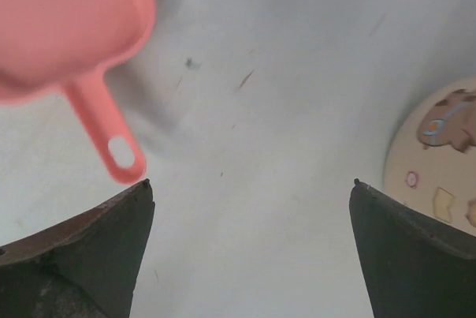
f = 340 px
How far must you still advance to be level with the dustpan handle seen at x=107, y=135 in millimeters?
~77 mm

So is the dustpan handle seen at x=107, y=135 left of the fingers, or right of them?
left

